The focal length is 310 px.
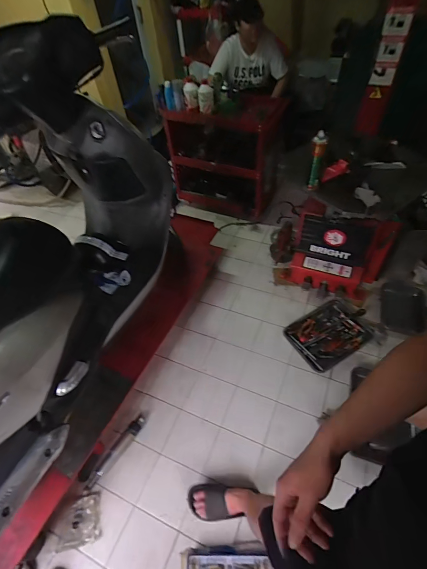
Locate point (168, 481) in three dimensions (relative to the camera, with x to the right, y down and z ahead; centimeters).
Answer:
(-18.9, 83.6, 131.4)

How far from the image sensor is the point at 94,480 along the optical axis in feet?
4.267

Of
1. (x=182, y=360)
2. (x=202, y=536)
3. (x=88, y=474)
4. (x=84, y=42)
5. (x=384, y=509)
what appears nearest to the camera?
(x=384, y=509)

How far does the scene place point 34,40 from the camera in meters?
0.857

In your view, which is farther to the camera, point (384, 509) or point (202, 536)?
point (202, 536)

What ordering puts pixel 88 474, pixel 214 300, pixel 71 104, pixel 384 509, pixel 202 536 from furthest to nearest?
pixel 214 300 → pixel 88 474 → pixel 202 536 → pixel 71 104 → pixel 384 509

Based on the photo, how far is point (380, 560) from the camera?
49.4 cm

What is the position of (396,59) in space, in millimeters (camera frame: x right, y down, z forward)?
(915, -1125, 1550)

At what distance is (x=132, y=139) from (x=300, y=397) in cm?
132.7

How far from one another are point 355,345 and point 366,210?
745 millimetres

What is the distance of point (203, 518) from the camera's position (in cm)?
116.0

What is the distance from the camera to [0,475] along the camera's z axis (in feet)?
2.955

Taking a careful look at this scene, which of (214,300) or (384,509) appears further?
(214,300)

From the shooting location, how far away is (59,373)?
1078mm

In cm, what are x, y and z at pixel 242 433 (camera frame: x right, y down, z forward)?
(13.3, 68.0, 140.8)

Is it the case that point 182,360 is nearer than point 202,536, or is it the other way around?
point 202,536

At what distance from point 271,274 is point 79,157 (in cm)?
132.4

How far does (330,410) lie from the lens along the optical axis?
142.6 cm

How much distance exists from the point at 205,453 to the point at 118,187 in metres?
1.192

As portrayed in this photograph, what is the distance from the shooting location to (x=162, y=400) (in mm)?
1532

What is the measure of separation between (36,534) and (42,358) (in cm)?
71.2

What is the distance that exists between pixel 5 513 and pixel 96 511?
0.523 m

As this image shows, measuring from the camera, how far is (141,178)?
1.200 meters
